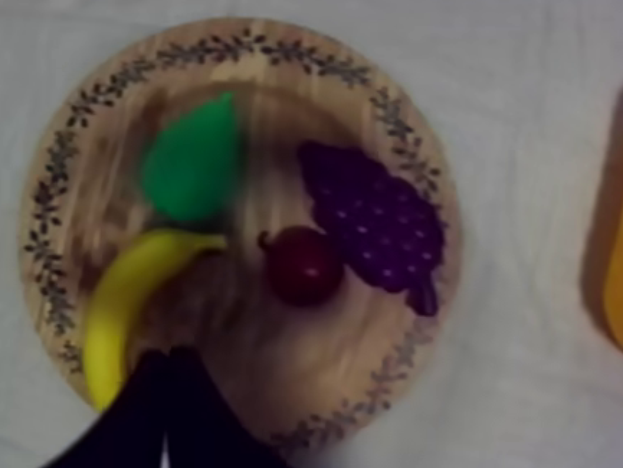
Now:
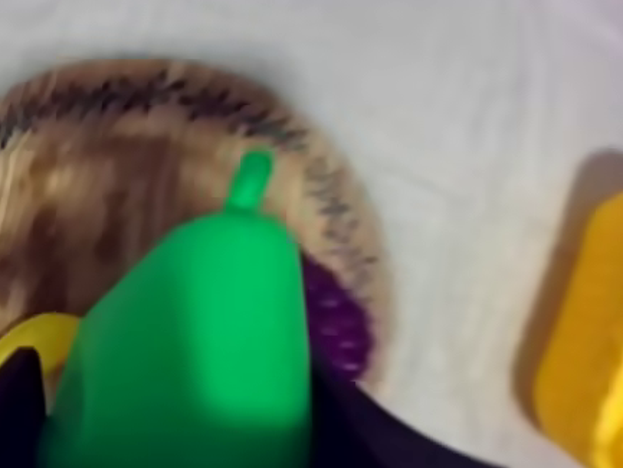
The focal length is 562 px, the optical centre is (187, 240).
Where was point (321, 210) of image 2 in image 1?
[389, 132]
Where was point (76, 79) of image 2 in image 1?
[176, 40]
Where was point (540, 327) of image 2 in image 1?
[601, 238]
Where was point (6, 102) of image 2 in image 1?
[120, 61]
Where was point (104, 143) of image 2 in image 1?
[203, 88]
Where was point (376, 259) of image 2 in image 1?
[440, 171]
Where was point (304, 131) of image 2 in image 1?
[366, 68]
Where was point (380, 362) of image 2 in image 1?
[454, 263]
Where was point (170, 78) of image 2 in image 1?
[252, 33]
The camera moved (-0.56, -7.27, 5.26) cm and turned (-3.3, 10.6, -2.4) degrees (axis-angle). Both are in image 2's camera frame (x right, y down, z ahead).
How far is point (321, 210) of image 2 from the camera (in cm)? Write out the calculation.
Match in image 1: (389, 132)
Lens distortion: too large to triangulate
Depth by eye ≈ 31.8 cm
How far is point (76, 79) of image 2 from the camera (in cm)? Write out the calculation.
Match in image 1: (176, 40)
Lens distortion: too large to triangulate
Depth by eye ≈ 31.2 cm
